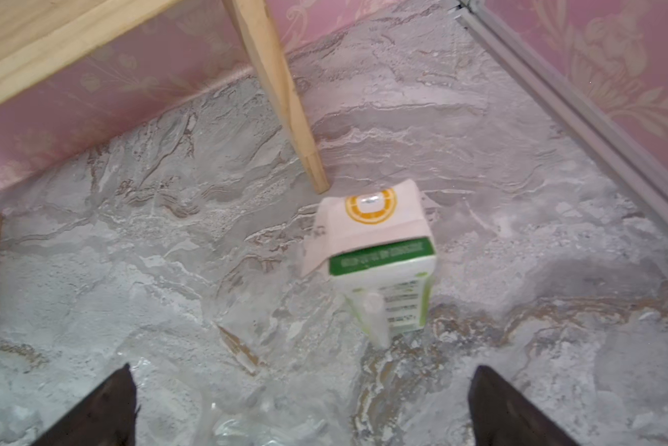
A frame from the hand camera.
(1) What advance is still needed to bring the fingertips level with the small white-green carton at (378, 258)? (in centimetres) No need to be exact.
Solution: approx. 5 centimetres
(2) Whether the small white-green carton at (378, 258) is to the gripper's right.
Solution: yes
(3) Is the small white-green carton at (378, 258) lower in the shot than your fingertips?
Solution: no
